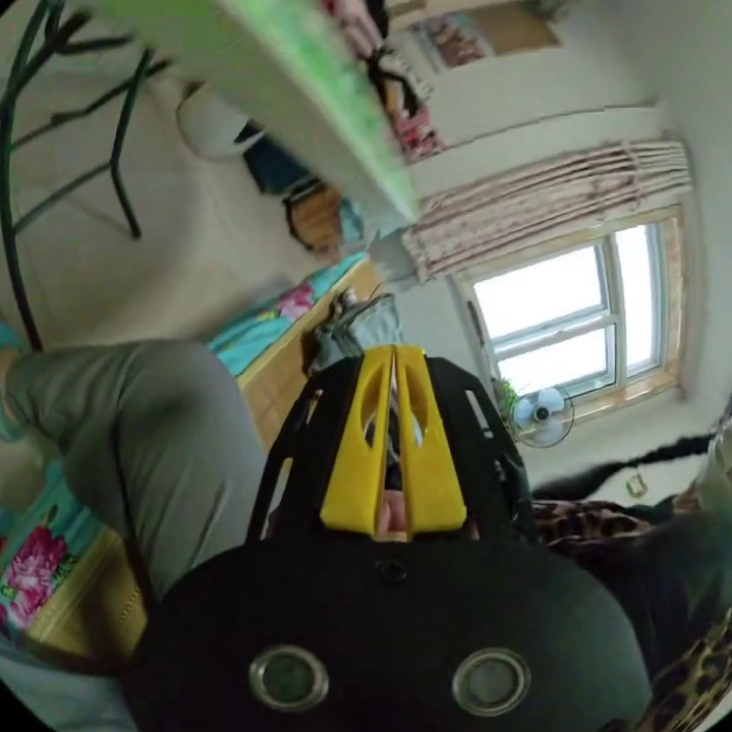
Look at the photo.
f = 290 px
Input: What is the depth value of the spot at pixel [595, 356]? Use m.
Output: about 2.1 m
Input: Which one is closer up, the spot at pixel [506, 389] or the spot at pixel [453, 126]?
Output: the spot at pixel [453, 126]
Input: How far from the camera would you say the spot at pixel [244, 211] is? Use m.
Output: about 1.2 m
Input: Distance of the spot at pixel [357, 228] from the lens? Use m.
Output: about 1.3 m
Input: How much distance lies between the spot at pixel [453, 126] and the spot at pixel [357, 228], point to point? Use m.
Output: about 1.1 m
